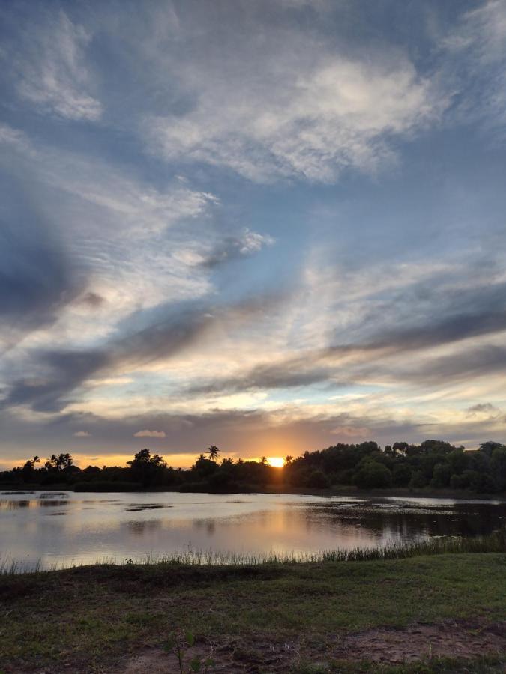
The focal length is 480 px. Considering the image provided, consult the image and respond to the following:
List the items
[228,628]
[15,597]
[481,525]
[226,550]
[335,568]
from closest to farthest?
[228,628] < [15,597] < [335,568] < [226,550] < [481,525]

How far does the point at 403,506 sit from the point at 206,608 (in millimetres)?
69330

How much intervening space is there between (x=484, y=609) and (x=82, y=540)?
2885cm

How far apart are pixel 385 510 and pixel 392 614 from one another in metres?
57.9

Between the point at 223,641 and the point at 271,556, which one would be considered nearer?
the point at 223,641

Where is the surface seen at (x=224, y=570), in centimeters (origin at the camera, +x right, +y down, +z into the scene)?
(-100, 818, 1677)

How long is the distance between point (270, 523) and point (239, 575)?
31603 mm

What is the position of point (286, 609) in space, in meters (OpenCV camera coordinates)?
(0.85, 6.88, 12.05)

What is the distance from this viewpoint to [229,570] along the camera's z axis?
661 inches

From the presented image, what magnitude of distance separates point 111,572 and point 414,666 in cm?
1116

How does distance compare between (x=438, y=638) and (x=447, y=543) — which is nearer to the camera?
(x=438, y=638)

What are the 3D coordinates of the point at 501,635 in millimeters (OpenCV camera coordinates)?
(5211, 6255, 10016)

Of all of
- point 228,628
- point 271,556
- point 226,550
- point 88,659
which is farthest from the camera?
point 226,550

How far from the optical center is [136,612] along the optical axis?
1170 centimetres

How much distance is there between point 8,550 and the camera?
29578mm

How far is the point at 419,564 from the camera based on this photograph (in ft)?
59.6

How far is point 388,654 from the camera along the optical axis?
8.84 meters

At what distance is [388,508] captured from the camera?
68312mm

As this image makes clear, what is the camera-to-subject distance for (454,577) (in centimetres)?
1593

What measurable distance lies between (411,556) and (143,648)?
17947 millimetres

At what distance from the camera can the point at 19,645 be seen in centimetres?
948

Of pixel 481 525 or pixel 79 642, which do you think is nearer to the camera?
pixel 79 642

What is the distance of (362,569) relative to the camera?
55.9ft
